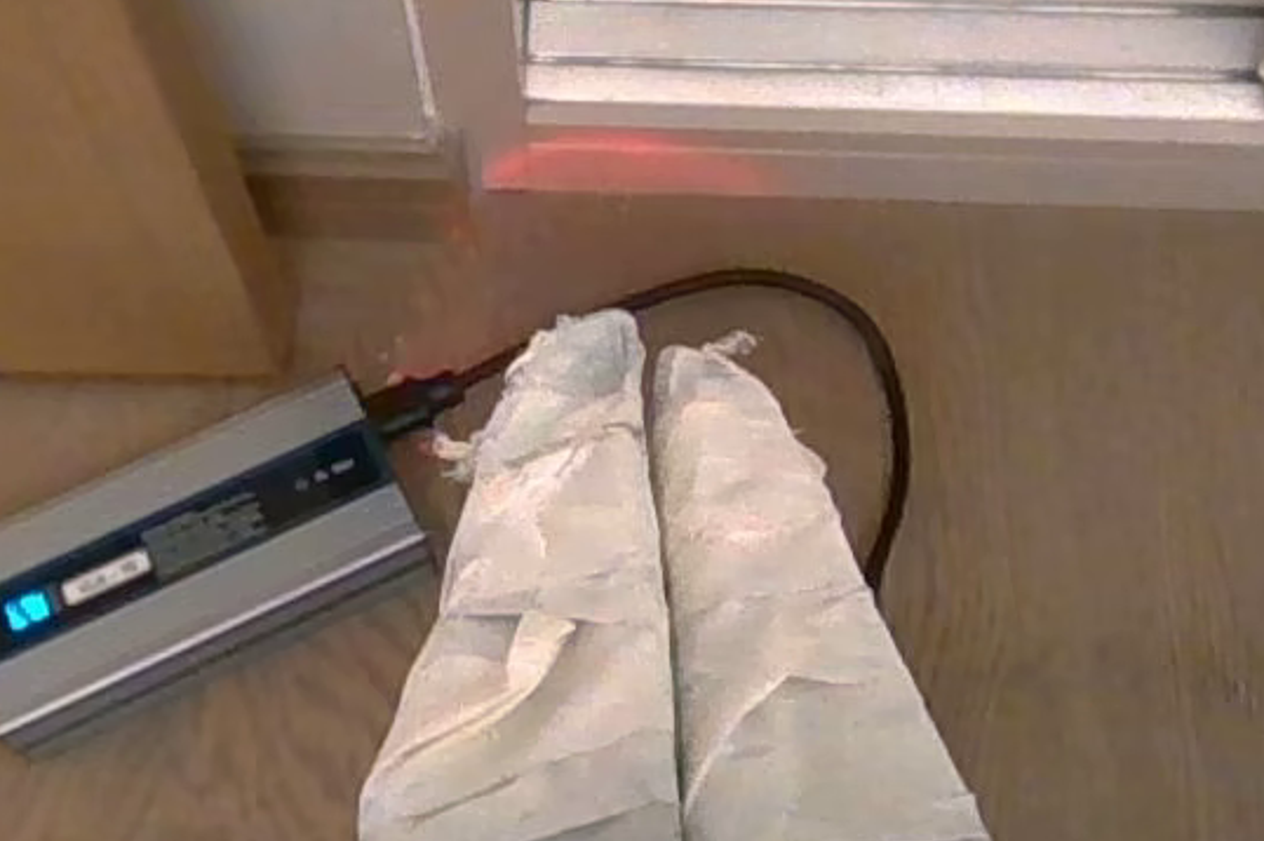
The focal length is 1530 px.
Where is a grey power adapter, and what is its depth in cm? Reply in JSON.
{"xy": [182, 550], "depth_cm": 75.1}
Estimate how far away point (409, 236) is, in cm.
87.8
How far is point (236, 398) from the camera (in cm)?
83.8
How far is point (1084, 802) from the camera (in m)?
0.718
